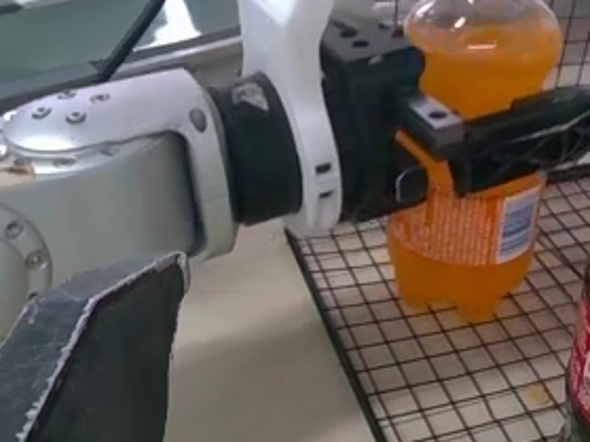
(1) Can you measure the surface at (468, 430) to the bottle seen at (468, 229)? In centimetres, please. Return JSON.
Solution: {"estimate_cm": 7.2}
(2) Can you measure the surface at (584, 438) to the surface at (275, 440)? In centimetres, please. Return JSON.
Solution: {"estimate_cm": 11.2}
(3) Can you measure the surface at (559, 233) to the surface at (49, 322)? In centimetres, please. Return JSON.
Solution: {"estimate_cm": 34.1}
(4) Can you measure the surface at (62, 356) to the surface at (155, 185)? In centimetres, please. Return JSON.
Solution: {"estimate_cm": 16.9}
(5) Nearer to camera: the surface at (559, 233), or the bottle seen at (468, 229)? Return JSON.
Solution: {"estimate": "bottle seen at (468, 229)"}
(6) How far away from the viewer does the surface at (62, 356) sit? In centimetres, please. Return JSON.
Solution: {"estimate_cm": 7.3}
